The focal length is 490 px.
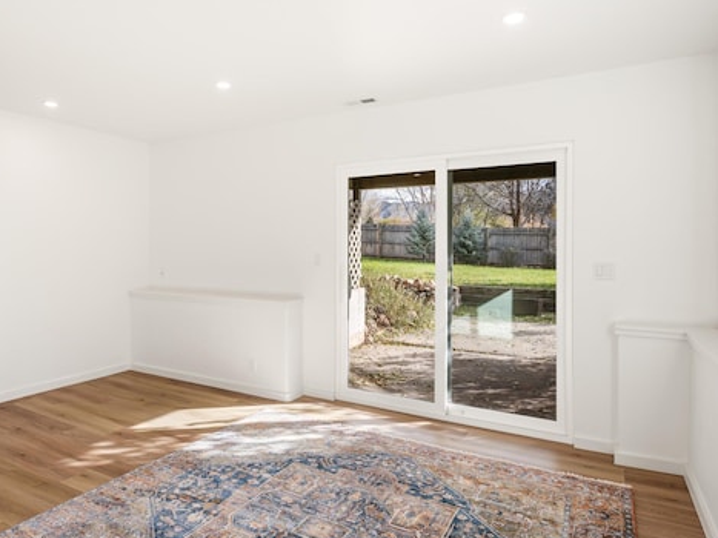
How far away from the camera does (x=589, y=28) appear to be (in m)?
2.92

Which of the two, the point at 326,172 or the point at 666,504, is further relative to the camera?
the point at 326,172

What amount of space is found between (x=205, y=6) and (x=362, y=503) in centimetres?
279

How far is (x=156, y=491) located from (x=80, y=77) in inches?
115

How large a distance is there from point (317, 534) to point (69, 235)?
3.99 metres

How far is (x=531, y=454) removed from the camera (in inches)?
139

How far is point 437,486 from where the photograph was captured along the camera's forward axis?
2957 millimetres

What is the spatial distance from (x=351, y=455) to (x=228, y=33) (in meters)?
2.78

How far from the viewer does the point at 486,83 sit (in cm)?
379

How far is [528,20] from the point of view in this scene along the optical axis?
9.14ft

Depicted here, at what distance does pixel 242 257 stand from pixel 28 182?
2158mm

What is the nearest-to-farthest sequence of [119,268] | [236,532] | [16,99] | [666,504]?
[236,532] → [666,504] → [16,99] → [119,268]

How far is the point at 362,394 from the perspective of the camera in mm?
4519

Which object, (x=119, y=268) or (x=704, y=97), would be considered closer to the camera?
(x=704, y=97)

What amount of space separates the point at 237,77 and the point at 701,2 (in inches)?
108

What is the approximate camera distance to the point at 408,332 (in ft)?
14.5

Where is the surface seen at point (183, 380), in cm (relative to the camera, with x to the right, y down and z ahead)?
(-187, 118, 507)

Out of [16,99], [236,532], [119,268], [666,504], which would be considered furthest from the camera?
[119,268]

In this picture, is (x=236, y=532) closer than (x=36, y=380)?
Yes

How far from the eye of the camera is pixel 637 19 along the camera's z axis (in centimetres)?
283

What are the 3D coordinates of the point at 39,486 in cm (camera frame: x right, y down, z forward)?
(-189, 129, 274)

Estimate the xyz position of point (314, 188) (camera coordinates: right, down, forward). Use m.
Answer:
(-0.44, -0.77, 4.63)

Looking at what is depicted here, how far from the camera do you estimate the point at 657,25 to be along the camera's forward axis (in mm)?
2913
